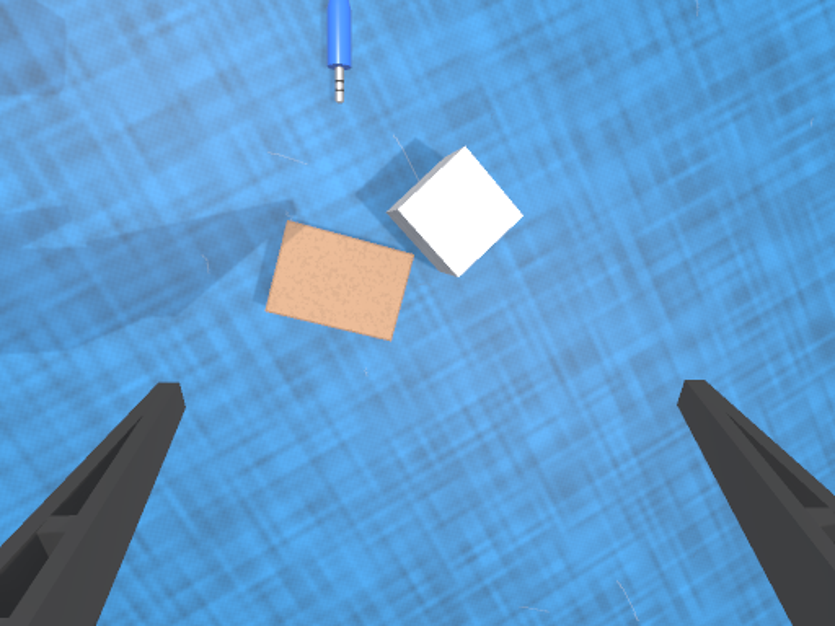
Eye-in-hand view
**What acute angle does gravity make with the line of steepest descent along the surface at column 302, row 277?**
90°.

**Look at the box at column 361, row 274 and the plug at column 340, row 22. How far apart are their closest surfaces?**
52 millimeters.

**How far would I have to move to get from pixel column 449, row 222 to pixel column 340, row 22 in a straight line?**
92 millimeters.

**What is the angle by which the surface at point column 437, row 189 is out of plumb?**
89°.

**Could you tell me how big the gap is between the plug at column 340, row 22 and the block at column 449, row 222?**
45 millimeters.

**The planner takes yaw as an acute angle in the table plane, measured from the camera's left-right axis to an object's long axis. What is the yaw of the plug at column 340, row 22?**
89°.

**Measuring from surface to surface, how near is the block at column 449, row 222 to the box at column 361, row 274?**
5 millimeters.

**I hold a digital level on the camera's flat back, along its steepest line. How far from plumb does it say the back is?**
77°.

